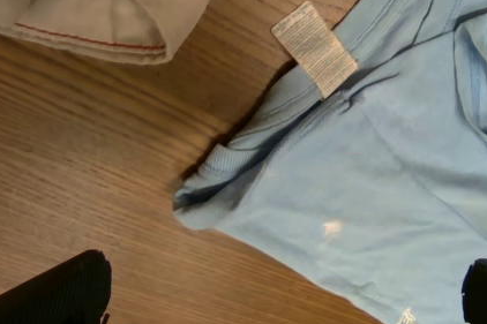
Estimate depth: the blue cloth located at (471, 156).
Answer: Estimated at 9.9 inches.
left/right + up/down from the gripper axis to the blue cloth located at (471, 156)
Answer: Aligning the claw with the blue cloth located at (471, 156) in the gripper's frame takes 4.9 inches right and 1.9 inches down.
